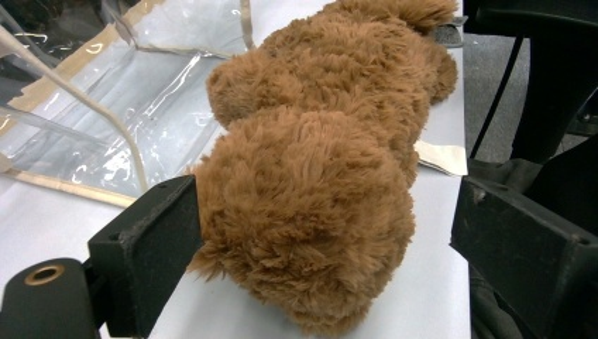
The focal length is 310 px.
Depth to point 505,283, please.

8.1 cm

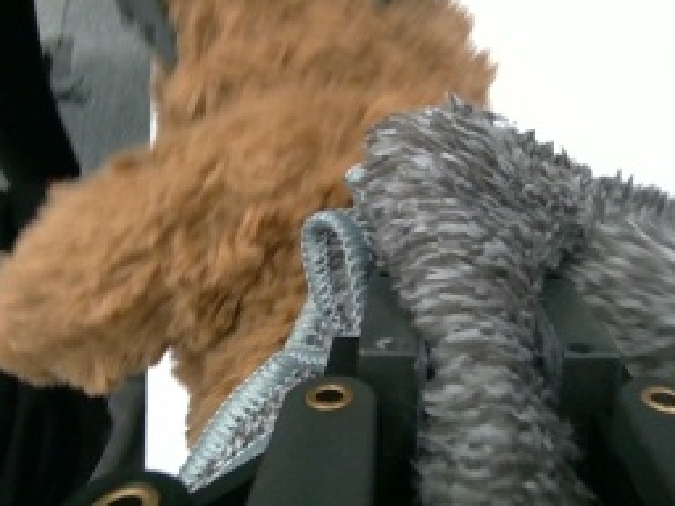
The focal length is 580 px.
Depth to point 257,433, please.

9.0 cm

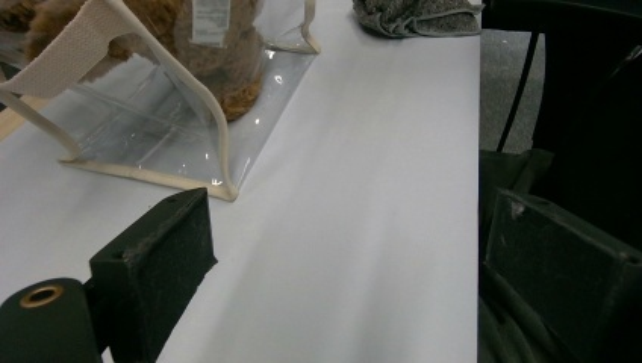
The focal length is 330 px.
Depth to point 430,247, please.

25.6 cm

